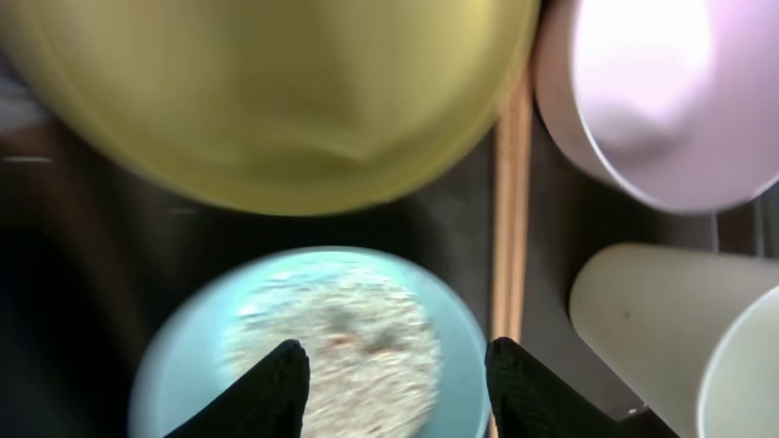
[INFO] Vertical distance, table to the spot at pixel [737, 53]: 2.2 cm
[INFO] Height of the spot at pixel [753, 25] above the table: 2.7 cm
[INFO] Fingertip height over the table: 8.6 cm
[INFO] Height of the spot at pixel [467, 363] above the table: 1.9 cm
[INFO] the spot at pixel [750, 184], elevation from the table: 4.8 cm
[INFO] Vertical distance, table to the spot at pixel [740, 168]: 4.2 cm
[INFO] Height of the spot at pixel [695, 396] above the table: 8.2 cm
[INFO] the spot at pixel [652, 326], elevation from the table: 6.0 cm
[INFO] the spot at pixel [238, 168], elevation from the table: 0.0 cm
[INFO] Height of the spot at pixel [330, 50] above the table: 0.0 cm
